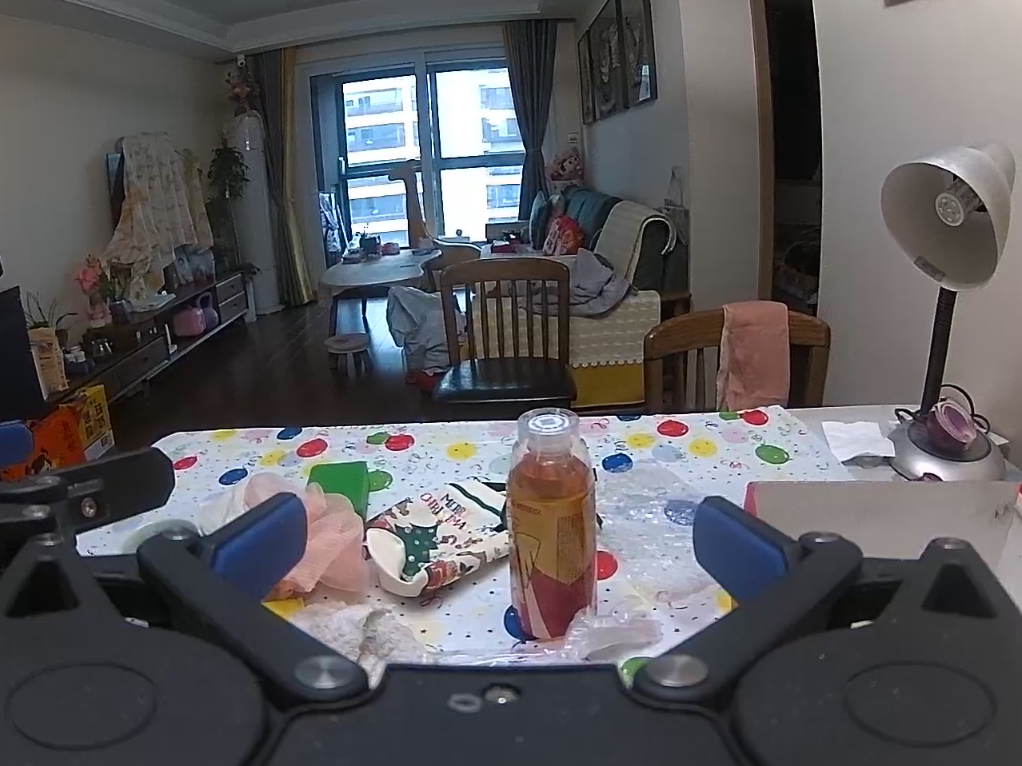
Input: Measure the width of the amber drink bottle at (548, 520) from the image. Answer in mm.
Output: 63 millimetres
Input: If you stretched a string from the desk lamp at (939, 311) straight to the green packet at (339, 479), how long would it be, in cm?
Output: I get 74.6 centimetres.
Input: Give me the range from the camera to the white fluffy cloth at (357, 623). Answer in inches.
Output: Looks like 16.0 inches.
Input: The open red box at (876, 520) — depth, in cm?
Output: I'd say 41.7 centimetres.
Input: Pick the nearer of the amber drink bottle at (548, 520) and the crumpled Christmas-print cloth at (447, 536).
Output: That would be the amber drink bottle.
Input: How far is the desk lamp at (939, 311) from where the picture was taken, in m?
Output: The desk lamp at (939, 311) sits about 0.588 metres away.
